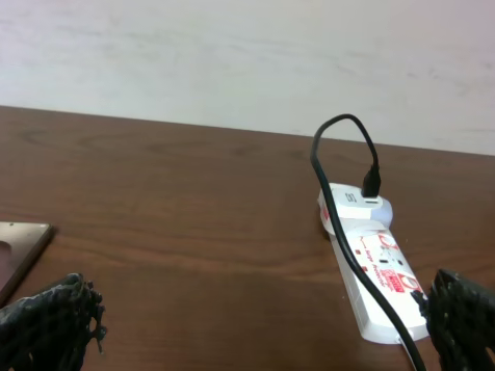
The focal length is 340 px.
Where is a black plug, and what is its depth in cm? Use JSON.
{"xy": [372, 178], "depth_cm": 34.2}
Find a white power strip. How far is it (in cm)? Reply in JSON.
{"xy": [365, 213], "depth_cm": 32.5}
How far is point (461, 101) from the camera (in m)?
0.59
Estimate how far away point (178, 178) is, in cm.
44.4
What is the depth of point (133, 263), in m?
0.31
